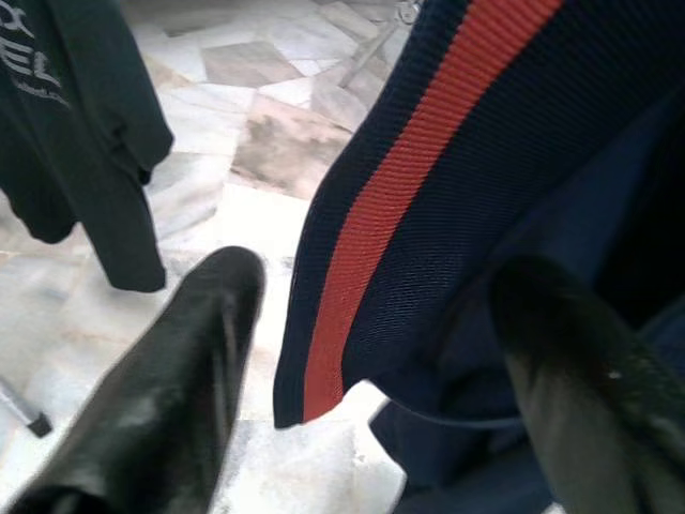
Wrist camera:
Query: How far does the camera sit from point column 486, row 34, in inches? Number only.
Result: 2.4
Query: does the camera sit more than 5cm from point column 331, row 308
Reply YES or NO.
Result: YES
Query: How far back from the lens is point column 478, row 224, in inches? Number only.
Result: 3.5
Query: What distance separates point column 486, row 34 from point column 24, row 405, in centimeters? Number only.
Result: 85.8
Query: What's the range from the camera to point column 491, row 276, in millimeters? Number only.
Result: 99
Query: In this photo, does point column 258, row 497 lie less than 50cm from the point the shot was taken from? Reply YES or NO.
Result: NO
